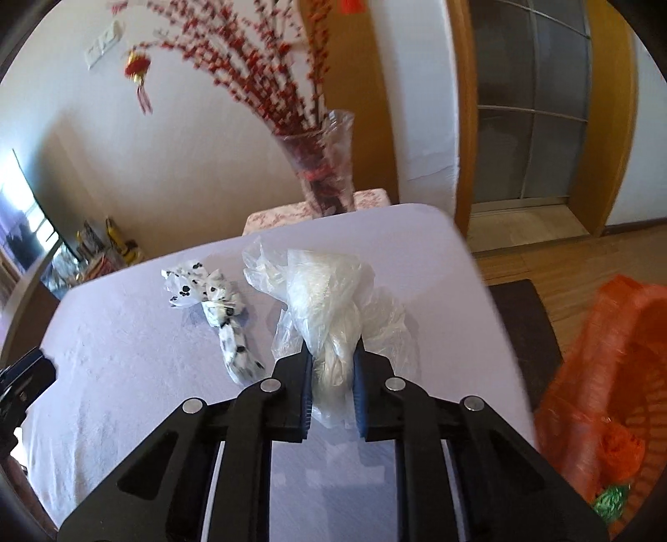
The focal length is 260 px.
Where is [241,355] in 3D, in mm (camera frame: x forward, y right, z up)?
(147, -57, -52)

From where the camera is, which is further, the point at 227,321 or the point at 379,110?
the point at 379,110

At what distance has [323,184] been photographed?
445 mm

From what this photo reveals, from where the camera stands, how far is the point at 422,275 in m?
0.18

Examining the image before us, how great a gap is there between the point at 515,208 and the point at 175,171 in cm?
159.5

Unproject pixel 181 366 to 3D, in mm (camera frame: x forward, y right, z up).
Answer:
(168, -120, -76)

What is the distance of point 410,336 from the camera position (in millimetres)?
149

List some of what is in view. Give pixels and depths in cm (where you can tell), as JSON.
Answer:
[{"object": "orange mesh basket", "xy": [604, 375]}, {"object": "crumpled clear plastic bag", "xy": [321, 292]}, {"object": "lilac-covered table", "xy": [125, 375], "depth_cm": 16.9}]

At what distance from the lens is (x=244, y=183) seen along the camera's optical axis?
75.7 cm

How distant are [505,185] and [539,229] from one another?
0.30 m

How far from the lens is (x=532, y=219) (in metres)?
1.05

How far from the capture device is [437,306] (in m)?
0.16

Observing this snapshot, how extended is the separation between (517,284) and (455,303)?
0.40 m

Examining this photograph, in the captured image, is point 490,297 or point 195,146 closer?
point 490,297

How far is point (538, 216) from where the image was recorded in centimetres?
105.6

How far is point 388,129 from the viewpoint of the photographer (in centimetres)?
60.6

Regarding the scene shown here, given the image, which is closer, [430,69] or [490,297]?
[490,297]

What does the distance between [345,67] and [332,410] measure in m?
0.67
